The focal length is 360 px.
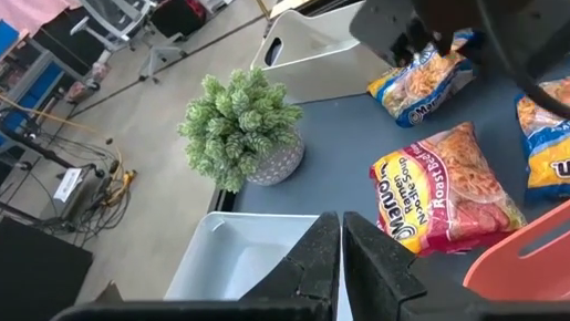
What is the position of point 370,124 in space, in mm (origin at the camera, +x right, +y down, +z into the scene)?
(105, -44, 436)

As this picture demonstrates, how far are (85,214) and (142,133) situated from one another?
2.555 ft

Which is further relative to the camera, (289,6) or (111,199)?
(111,199)

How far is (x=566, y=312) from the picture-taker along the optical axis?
0.109 ft

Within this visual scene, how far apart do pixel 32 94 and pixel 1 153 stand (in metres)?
0.73

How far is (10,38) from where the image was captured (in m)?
4.08

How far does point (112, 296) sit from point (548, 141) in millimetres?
2262

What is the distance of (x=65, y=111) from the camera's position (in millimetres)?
4766

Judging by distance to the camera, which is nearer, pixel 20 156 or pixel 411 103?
pixel 411 103

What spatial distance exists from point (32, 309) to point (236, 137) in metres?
2.33

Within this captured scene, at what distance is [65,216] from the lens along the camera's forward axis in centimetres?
287.9

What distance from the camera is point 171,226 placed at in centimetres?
212.1

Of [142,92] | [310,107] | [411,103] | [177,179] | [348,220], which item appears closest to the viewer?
[348,220]

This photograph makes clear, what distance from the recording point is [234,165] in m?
0.41

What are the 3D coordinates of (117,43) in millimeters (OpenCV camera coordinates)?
(-1602, -1123, 3545)

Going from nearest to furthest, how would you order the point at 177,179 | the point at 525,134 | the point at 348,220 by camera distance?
1. the point at 348,220
2. the point at 525,134
3. the point at 177,179

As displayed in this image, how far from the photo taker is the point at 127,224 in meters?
2.42

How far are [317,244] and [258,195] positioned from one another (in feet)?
1.33

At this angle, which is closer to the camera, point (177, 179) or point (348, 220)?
point (348, 220)

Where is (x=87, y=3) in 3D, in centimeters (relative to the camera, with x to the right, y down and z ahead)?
(-169.2, -134.9, 318.5)

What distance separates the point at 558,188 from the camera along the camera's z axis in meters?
0.25

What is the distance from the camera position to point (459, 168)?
28.1 cm

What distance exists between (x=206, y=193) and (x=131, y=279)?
24.78 inches
